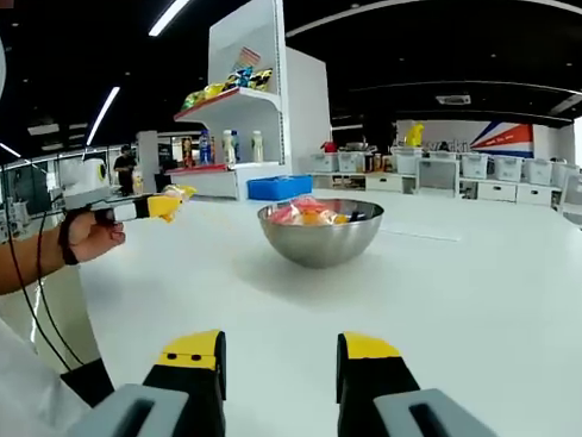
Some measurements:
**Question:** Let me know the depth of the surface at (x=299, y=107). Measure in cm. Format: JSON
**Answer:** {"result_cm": 313.3}

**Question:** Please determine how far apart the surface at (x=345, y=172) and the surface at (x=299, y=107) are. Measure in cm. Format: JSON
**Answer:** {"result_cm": 114.0}

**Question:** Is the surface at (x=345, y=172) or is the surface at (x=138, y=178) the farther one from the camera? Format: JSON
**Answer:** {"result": "surface at (x=345, y=172)"}

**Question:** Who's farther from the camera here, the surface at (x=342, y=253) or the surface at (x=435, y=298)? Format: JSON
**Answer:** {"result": "surface at (x=342, y=253)"}

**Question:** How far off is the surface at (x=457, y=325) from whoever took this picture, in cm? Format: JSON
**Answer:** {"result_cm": 20.8}

